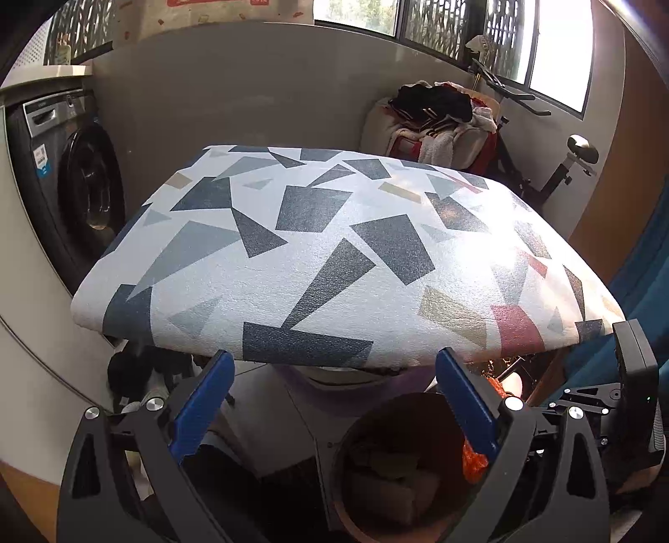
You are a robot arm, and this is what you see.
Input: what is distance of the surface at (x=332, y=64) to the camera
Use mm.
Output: approximately 943mm
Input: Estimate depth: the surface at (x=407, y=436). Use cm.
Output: approximately 40.5cm
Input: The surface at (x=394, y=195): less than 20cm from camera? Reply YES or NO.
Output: NO
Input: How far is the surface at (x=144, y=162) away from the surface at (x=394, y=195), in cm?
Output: approximately 114.2cm
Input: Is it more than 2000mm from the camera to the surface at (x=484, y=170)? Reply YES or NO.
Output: NO
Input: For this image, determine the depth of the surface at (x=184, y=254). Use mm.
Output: approximately 286mm
